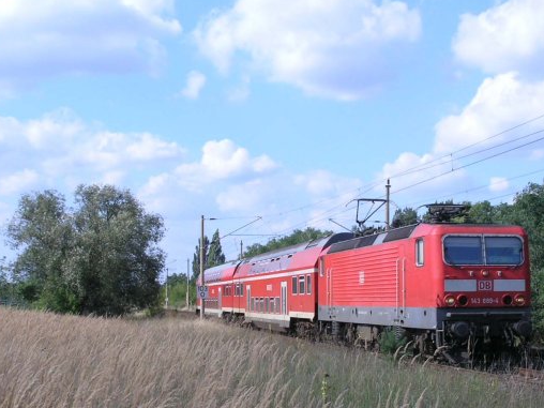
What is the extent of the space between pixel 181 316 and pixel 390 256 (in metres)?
30.7

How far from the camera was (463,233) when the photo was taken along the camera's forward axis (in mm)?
16505

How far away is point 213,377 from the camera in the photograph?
6387 millimetres

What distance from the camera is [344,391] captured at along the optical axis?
25.0ft

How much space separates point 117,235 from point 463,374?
37.8 meters

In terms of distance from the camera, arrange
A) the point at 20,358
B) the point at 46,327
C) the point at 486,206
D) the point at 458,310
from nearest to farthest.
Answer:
the point at 20,358
the point at 46,327
the point at 458,310
the point at 486,206

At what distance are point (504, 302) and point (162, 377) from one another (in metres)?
11.6

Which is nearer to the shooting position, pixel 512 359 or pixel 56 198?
pixel 512 359

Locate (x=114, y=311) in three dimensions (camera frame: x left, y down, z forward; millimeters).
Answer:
(9413, 6514, 47933)

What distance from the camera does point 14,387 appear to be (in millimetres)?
4970

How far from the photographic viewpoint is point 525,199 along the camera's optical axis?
27074 mm

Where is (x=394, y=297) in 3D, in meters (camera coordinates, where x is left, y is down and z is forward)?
(-2.89, 2.20, 18.07)

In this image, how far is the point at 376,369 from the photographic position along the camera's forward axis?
33.8 feet

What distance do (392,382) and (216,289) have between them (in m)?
36.5

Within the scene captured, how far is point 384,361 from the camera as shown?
1240 centimetres

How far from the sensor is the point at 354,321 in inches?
803

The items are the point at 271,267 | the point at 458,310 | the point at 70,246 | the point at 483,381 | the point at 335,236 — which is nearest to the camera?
the point at 483,381

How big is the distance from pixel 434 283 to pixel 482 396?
310 inches

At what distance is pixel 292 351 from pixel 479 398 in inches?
204

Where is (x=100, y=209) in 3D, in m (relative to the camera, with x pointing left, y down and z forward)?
(10.42, 0.43, 49.56)

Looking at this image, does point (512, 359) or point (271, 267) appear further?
point (271, 267)

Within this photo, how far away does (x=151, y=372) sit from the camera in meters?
6.41

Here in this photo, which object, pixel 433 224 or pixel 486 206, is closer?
pixel 433 224
